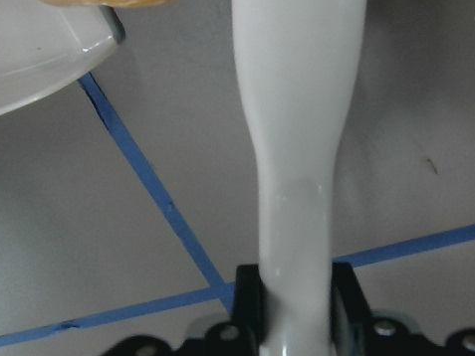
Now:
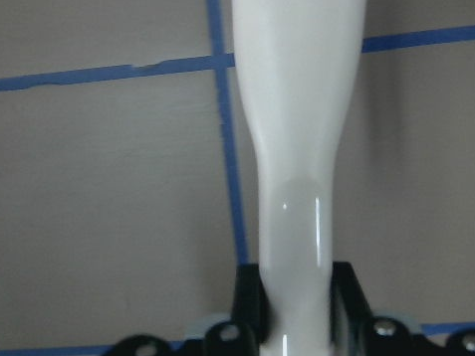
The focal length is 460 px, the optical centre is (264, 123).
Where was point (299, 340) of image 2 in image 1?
moved
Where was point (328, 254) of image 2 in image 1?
moved
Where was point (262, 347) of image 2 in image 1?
moved
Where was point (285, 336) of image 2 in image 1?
moved
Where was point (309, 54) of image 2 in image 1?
moved
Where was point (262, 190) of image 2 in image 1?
moved
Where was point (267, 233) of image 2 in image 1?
moved
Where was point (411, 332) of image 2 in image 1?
on the gripper
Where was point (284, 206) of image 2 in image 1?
moved
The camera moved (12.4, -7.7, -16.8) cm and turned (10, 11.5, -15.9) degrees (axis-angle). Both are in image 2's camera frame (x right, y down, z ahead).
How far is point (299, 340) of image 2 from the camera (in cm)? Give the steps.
Same point in image 1: it moved, so can't triangulate
Depth ≈ 14.4 cm
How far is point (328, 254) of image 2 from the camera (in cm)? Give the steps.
Same point in image 1: it moved, so can't triangulate
Depth ≈ 14.7 cm
